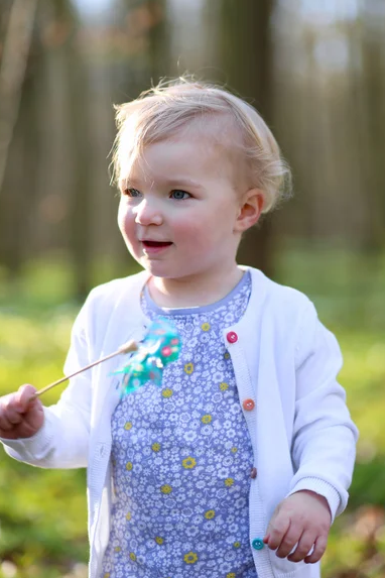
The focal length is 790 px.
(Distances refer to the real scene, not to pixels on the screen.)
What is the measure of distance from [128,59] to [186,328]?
37.8ft

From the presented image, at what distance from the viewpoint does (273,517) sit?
1916 millimetres

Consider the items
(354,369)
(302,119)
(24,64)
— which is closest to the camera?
(24,64)

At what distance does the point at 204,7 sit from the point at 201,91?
1401 cm

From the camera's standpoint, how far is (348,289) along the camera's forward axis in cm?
1480

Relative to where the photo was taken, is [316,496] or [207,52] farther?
[207,52]

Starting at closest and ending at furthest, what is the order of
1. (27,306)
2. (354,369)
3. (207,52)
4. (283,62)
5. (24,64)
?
1. (24,64)
2. (354,369)
3. (27,306)
4. (207,52)
5. (283,62)

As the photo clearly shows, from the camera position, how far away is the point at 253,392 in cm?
206

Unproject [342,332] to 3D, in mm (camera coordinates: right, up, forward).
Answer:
(1758, -509, 9295)

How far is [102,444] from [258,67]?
5362 mm

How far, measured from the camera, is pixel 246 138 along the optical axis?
2.16 meters

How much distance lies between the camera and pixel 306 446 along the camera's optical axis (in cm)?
205

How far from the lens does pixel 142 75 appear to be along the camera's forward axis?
1361cm

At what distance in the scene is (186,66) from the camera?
56.8 feet

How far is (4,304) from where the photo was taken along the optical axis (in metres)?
13.2

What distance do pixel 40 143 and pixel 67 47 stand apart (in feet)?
13.3

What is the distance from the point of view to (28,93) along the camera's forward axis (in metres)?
13.7

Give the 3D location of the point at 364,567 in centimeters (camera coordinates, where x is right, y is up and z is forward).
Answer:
(73, -118, 337)

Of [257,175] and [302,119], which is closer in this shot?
[257,175]

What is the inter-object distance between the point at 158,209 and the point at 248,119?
0.38 meters

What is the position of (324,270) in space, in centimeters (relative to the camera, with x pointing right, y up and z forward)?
(301, 42, 1813)

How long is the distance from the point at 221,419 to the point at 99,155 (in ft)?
49.2

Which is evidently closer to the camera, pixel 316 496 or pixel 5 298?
pixel 316 496
